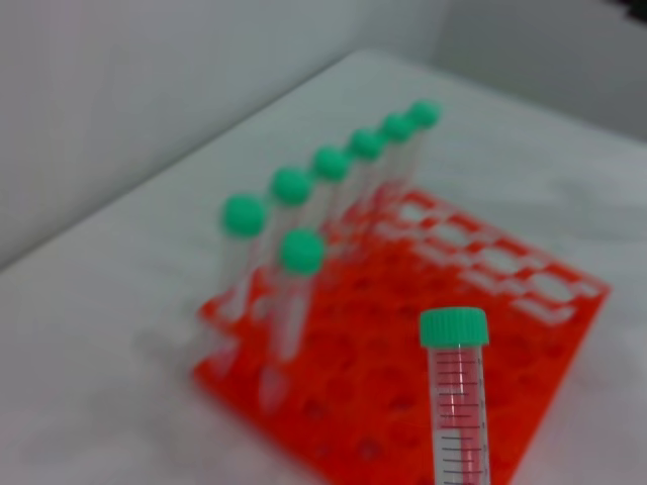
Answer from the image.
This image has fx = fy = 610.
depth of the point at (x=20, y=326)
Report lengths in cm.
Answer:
Maybe 33.8 centimeters.
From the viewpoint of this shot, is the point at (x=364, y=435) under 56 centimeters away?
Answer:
yep
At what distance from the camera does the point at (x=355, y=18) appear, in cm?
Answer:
Roughly 69.6 centimeters from the viewpoint.
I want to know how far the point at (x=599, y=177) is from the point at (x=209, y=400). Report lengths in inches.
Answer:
The distance is about 17.0 inches.
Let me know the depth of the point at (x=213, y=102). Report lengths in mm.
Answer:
I'd say 517 millimeters.
